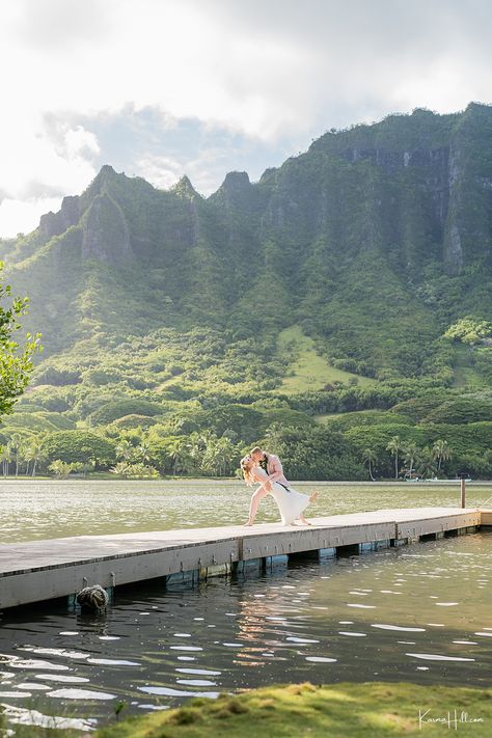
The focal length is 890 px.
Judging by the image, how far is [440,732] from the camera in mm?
6168

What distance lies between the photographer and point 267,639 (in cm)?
1131

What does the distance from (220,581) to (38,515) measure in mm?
29894

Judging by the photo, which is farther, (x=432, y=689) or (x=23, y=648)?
(x=23, y=648)

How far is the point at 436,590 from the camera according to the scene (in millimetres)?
16453

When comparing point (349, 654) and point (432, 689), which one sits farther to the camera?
point (349, 654)

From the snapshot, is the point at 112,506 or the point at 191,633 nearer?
the point at 191,633

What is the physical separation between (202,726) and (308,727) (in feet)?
2.45

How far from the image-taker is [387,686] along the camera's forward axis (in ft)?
24.8

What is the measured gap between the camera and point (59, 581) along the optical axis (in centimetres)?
1377

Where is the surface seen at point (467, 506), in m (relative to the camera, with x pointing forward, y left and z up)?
(56.81, -14.22, -8.79)

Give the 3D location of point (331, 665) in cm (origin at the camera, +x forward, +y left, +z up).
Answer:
(958, -93, -321)

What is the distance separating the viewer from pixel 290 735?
602cm

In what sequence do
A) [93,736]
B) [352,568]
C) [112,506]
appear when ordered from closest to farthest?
[93,736] < [352,568] < [112,506]

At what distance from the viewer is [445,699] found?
7.14 meters

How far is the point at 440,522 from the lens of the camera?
29.0 m

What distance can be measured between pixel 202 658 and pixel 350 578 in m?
8.88

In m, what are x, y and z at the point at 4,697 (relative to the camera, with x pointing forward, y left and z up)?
(8.14, 2.22, -3.02)

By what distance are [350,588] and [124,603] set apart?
4594 millimetres

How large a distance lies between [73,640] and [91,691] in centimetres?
298

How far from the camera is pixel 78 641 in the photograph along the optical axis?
11188 mm

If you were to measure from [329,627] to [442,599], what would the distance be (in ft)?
12.1

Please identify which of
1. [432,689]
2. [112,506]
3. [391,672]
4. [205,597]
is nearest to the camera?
[432,689]
